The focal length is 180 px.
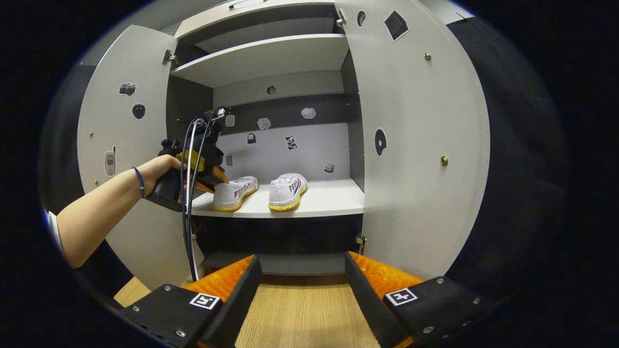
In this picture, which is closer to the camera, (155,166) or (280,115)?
(155,166)

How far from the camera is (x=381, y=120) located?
0.231m

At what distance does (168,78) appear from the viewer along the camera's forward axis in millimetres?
296

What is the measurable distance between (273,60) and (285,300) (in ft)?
2.771

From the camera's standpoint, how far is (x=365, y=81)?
25.9cm

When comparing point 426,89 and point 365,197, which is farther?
point 365,197

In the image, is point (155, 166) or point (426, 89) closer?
point (426, 89)

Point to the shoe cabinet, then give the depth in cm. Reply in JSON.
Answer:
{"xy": [414, 136], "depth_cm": 15.4}

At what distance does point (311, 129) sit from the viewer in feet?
2.004

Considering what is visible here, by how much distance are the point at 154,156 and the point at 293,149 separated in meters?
0.459

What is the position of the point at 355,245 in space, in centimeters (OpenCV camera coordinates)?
(14.9, 25.8, 50.8)

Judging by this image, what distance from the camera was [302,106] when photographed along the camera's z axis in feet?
1.943

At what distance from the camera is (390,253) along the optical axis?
0.215m

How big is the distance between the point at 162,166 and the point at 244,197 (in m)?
0.296

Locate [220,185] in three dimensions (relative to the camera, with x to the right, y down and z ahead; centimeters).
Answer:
(-21.8, 3.1, 39.2)

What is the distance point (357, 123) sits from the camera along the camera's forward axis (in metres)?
0.444

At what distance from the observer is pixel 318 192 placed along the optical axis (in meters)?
0.500

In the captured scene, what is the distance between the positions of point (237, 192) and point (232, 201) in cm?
3.1
